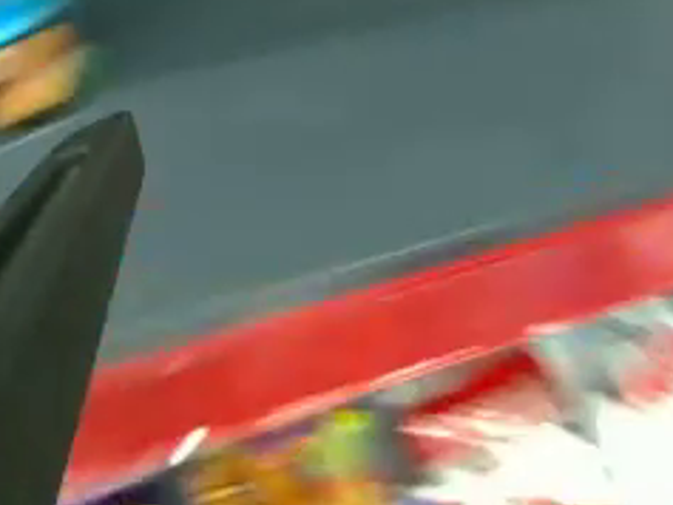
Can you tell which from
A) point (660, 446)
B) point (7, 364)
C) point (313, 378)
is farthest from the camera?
point (660, 446)

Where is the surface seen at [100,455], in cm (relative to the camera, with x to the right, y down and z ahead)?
(-7.7, 6.7, 32.7)

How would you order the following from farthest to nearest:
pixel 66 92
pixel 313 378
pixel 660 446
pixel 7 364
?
pixel 660 446, pixel 66 92, pixel 313 378, pixel 7 364

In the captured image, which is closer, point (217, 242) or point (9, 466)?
point (9, 466)

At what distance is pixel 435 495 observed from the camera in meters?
0.698

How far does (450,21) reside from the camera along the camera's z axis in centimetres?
43.9

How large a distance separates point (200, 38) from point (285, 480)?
0.370m

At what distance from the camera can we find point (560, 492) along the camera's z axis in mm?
686

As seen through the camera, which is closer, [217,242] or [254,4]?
[217,242]

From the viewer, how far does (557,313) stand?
0.349 m

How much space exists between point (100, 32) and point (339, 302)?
0.207 meters

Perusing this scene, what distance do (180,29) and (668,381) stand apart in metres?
0.485

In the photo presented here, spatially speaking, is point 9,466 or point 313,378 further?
point 313,378

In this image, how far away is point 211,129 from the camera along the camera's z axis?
395mm

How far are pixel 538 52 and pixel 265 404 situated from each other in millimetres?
202

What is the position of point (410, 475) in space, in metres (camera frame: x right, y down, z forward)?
(0.057, 0.165, 0.700)

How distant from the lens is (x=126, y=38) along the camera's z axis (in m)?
0.448

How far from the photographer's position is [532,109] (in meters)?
0.389

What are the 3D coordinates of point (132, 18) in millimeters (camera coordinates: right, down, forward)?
(-98, -115, 460)

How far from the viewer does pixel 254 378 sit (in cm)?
33.1

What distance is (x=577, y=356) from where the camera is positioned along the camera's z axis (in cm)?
73.4

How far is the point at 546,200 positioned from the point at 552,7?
0.446ft

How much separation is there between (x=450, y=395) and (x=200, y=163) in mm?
409
